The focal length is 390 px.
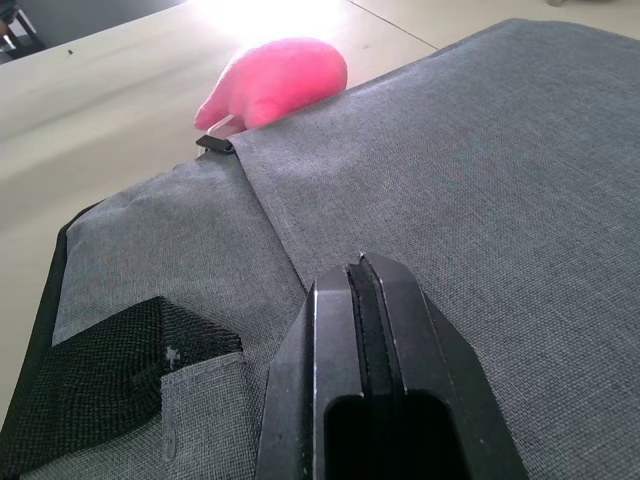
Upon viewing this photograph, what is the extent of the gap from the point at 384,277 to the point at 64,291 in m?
0.136

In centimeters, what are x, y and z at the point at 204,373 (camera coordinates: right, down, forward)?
(-3.0, 3.5, 10.1)

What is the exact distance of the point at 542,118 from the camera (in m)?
0.150

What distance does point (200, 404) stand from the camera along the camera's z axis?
9.7 cm

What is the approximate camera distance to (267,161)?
6.95 inches

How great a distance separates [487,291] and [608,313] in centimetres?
2.7

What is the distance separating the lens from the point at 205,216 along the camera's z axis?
0.157 metres

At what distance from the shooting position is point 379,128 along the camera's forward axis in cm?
17.1

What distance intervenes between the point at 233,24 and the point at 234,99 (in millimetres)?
240

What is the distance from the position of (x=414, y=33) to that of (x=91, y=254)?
28.9 centimetres

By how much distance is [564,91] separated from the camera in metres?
0.160

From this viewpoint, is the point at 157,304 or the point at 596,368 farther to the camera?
the point at 157,304

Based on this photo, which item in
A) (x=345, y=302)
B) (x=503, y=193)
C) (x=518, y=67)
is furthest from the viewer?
(x=518, y=67)

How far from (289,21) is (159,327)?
0.372 metres

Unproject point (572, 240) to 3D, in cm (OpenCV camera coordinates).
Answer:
(6.9, 0.1, 10.7)

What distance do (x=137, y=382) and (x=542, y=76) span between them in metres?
0.194

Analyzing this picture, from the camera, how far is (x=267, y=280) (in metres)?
0.126

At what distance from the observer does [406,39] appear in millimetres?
310

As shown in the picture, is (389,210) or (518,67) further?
(518,67)

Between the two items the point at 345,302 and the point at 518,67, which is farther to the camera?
the point at 518,67

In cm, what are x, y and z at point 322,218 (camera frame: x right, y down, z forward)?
(0.1, -0.7, 13.5)

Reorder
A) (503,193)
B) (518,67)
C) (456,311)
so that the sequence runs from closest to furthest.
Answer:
1. (456,311)
2. (503,193)
3. (518,67)

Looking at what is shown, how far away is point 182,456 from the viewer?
0.090 metres
